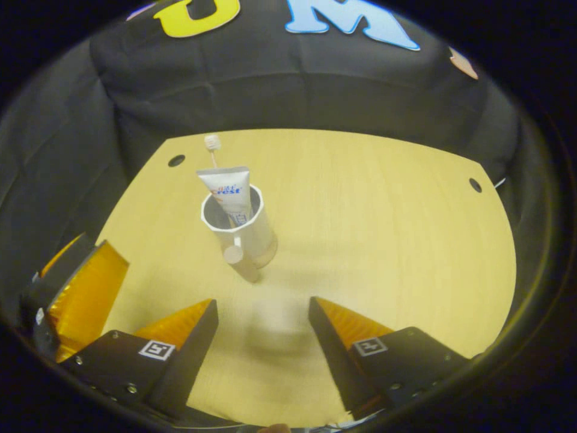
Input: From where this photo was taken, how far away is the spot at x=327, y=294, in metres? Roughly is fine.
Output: Roughly 0.24m from the viewpoint.
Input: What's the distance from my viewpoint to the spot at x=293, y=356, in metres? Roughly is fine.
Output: That's 0.19m.
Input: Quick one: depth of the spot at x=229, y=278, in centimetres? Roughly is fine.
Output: Around 26cm.
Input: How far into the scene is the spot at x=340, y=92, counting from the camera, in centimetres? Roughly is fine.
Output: It's roughly 43cm from the lens.
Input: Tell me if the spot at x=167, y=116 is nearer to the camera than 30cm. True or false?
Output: false
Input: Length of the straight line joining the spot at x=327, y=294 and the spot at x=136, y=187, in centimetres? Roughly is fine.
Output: Looks like 52cm.
